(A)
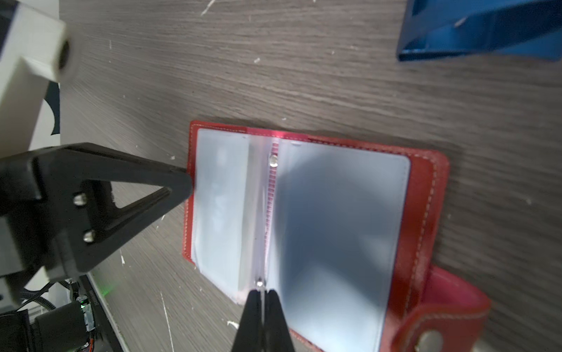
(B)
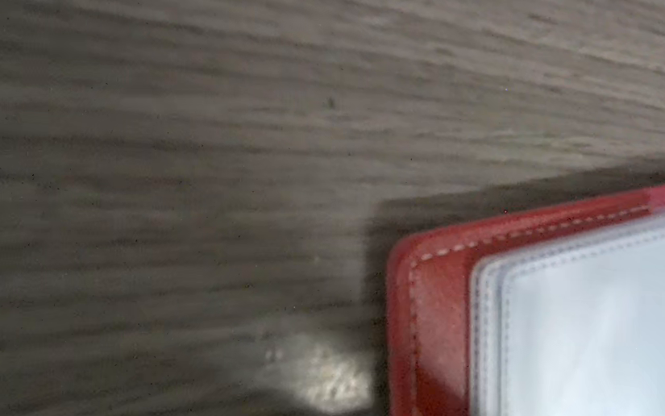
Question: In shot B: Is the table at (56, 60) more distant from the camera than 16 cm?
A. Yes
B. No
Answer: B.

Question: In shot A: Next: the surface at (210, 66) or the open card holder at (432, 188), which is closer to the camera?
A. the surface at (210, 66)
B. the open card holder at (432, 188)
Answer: B.

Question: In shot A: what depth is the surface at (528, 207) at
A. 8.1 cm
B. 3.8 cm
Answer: A.

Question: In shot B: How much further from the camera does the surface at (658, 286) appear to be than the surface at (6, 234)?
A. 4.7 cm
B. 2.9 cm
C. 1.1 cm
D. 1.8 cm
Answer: B.

